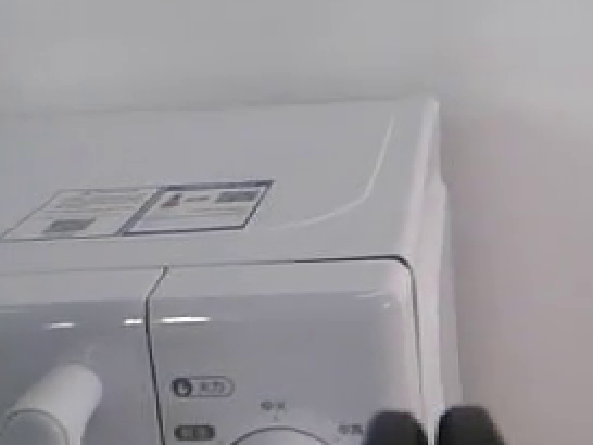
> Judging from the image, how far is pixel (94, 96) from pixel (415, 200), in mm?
roughly 317 millimeters
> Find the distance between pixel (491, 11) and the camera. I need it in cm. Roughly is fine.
Depth: 61 centimeters.
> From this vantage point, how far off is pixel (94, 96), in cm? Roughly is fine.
67 centimeters from the camera.
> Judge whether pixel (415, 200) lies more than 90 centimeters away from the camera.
no
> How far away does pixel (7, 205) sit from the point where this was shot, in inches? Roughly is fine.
Roughly 18 inches.
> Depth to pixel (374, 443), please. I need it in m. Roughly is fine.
I'd estimate 0.11 meters.
